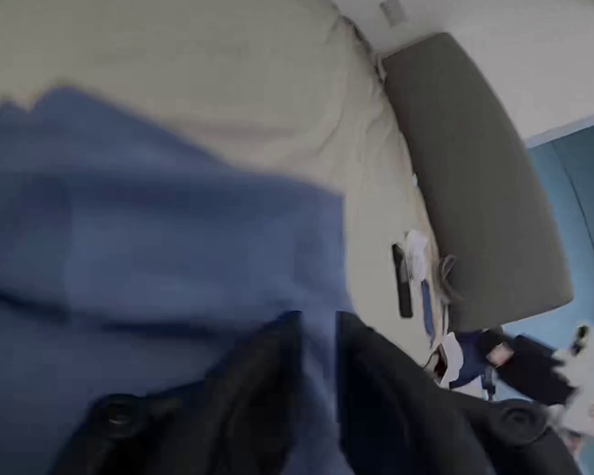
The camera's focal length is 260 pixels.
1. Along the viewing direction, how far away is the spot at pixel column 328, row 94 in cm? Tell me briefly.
Around 42.0 cm.
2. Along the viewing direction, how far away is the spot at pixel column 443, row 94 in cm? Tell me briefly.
Around 96.9 cm.
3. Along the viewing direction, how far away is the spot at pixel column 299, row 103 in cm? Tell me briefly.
Around 32.1 cm.
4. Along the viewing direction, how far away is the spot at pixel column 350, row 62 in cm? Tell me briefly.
Around 68.7 cm.
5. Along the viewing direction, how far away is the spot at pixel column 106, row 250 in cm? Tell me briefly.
Around 10.6 cm.
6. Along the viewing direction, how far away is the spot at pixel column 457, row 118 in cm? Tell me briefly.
Around 91.4 cm.
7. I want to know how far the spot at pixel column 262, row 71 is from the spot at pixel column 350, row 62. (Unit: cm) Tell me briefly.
About 59.0 cm, straight-line.
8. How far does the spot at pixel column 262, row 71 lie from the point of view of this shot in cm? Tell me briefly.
Roughly 26.5 cm.
